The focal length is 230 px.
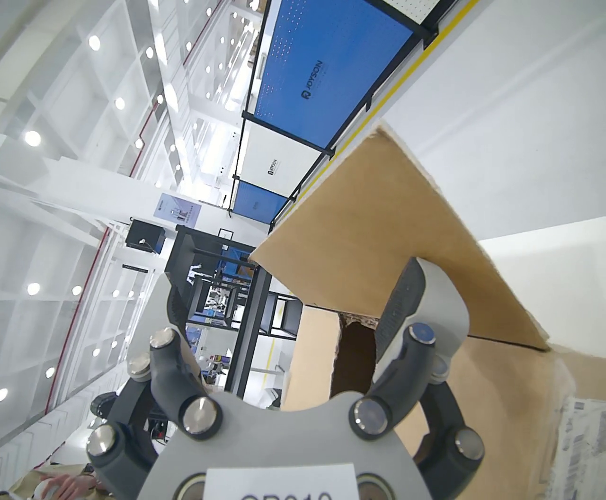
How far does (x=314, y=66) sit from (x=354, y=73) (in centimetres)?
36.5

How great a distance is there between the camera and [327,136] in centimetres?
258.0

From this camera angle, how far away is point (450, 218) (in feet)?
0.273

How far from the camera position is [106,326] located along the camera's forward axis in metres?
4.783

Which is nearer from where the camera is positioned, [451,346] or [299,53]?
[451,346]

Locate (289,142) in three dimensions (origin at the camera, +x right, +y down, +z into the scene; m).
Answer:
(-0.060, -1.269, 2.653)

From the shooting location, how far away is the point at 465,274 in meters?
0.096

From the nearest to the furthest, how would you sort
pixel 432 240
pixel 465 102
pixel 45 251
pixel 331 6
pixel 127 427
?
pixel 127 427
pixel 432 240
pixel 465 102
pixel 331 6
pixel 45 251

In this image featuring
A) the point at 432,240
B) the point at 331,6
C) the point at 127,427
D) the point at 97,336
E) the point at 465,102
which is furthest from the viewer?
the point at 97,336

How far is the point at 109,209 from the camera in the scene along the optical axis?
3.468 meters

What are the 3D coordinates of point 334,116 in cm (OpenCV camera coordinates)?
(42.0, -140.8, 233.5)

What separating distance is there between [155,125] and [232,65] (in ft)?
7.373

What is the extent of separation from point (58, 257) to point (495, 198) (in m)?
5.780

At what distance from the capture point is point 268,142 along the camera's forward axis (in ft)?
8.845

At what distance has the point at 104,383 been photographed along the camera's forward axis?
460.4 cm

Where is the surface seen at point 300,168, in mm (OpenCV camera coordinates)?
(69, -1076, 3010)

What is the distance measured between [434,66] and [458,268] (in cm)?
200.1

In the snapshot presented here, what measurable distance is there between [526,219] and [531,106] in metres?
0.474

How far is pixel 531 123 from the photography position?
76.5 centimetres

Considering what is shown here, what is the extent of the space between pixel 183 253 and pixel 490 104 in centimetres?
148.0

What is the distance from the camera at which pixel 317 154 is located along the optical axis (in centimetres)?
274.4

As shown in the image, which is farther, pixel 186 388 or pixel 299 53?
pixel 299 53
